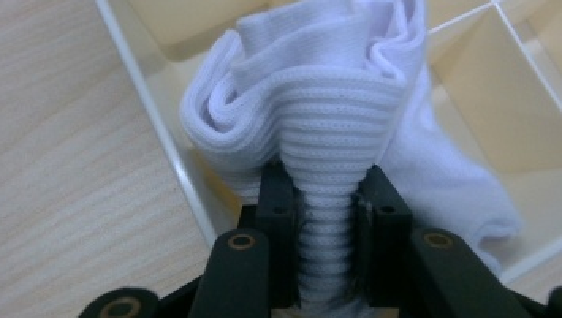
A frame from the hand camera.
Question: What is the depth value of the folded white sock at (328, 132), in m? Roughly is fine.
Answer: 0.08 m

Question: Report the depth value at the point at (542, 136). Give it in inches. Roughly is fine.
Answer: 5 in

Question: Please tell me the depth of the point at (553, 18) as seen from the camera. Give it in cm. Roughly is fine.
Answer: 16 cm

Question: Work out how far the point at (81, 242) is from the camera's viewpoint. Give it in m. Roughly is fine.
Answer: 0.15 m

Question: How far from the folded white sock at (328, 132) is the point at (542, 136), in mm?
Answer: 100 mm

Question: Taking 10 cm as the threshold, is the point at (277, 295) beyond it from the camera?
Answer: No

